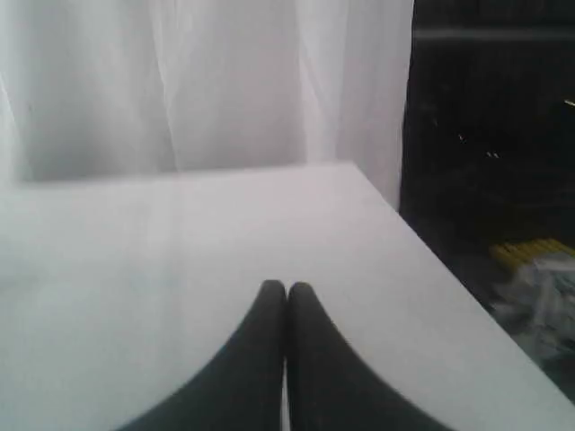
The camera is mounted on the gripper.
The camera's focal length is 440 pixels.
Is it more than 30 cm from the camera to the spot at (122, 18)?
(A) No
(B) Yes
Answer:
B
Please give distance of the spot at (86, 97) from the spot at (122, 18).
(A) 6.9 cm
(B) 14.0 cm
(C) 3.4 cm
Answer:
B
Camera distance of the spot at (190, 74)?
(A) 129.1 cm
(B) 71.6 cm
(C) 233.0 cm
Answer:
B
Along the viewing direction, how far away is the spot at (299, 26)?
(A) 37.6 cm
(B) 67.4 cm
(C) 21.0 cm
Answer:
B
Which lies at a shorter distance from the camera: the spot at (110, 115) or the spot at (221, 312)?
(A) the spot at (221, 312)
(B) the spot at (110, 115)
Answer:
A
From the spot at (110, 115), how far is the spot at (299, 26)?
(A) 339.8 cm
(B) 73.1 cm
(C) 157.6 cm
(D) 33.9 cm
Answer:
D
